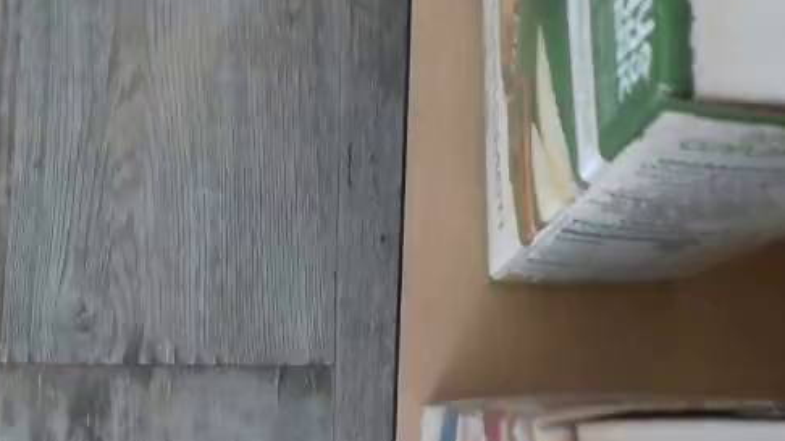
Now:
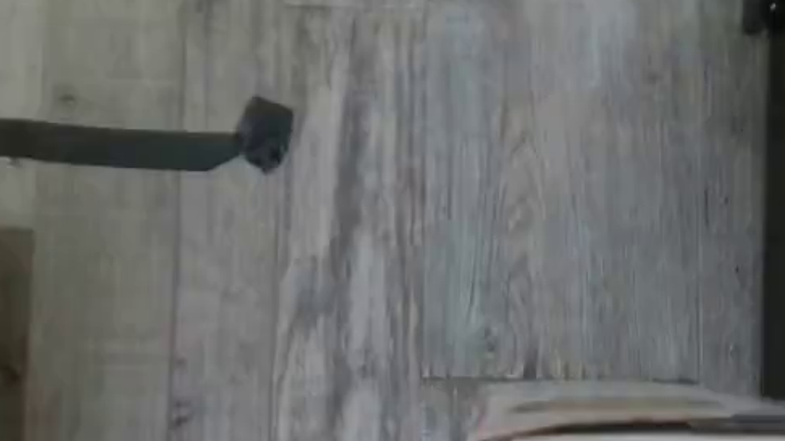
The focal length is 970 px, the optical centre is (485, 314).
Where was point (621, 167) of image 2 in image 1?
[250, 118]
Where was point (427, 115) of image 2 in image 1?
[20, 55]
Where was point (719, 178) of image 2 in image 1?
[366, 133]
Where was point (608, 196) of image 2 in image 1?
[234, 152]
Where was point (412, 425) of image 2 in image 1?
out of view
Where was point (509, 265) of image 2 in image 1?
[112, 231]
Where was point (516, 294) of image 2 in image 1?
[119, 265]
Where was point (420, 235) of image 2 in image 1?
[5, 194]
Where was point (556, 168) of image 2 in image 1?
[173, 119]
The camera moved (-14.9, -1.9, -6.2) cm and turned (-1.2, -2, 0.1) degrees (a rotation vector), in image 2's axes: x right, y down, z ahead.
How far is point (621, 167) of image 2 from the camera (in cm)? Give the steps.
Match in image 1: (250, 118)
Lens distortion: small
Corrected for the turn = (250, 118) rotated by (1.2, 2, -0.1) degrees = (284, 99)
Disparity in x = 284 - 621 = -337 px
Pixels from centre = 284 - 485 = -201 px
Depth = (focal length × move right - pixels from centre × move ahead) / disparity = (970 × (-14.9) - (-201) × (-6.2)) / (-337) = (-14453 - 1246.2) / (-337) = -15699.2 / (-337) = 46.6 cm
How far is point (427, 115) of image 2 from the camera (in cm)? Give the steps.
Match in image 1: (20, 55)
Lens distortion: small
Corrected for the turn = (20, 55) rotated by (1.2, 2, -0.1) degrees = (58, 38)
Disparity in x = 58 - 427 = -369 px
Pixels from centre = 58 - 485 = -427 px
Depth = (focal length × move right - pixels from centre × move ahead) / disparity = (970 × (-14.9) - (-427) × (-6.2)) / (-369) = (-14453 - 2647.4) / (-369) = -17100.4 / (-369) = 46.3 cm
